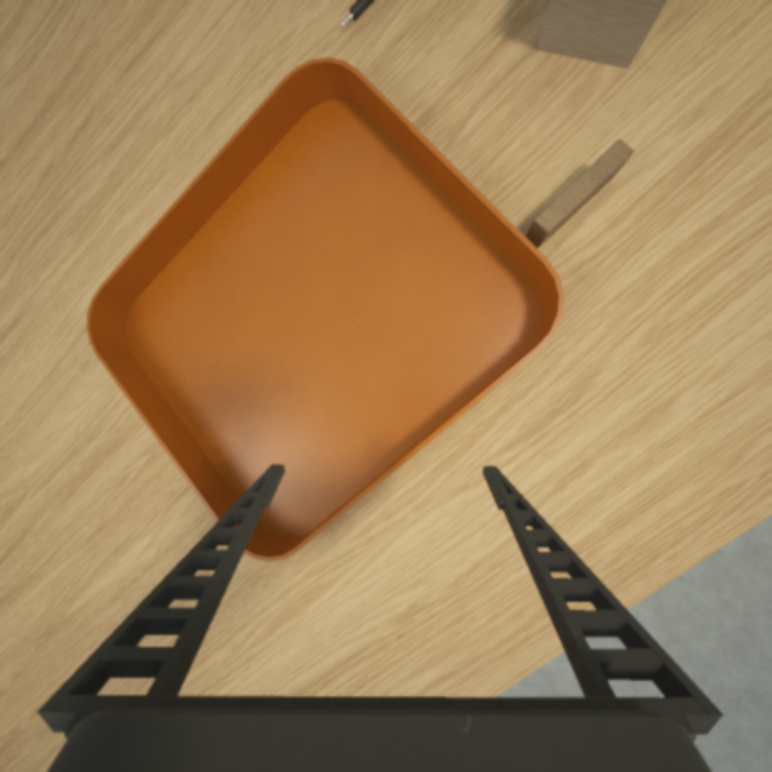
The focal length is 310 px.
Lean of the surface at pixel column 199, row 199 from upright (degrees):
0
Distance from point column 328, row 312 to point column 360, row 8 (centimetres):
28.8
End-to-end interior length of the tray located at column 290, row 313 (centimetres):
35.2
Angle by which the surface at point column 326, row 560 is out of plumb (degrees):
90
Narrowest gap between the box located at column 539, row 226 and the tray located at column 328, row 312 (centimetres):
1.7
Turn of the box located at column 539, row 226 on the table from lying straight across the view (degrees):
43
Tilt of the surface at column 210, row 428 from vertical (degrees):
90
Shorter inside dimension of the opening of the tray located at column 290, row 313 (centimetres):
31.6
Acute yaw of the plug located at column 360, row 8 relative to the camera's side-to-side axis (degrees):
38
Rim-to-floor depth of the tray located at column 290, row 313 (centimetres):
3.6
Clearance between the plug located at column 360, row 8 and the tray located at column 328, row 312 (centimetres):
6.5
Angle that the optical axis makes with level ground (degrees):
79
